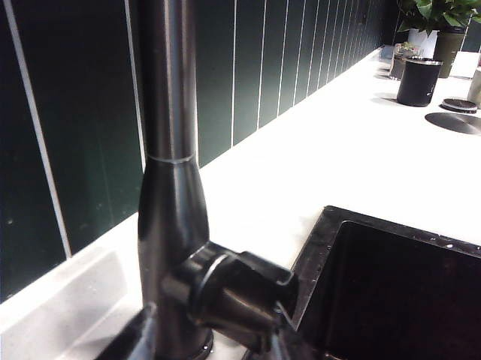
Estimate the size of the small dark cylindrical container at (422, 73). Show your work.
Actual size: about 11.1 cm
Edges: (413, 105), (424, 59)
Apparent size = sqrt((424 - 413)^2 + (105 - 59)^2) = 47 px
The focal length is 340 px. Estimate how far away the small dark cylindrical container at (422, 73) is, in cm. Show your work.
Distance = focal length * actual size / apparent size = 340 * 11.1 / 47 = 80.3 cm
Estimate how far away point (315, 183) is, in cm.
47.5
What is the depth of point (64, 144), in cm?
20.4
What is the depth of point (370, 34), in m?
1.236
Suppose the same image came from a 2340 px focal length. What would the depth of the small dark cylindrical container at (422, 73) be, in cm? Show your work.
Distance = focal length * actual size / apparent size = 2340 * 11.1 / 47 = 552.6 cm
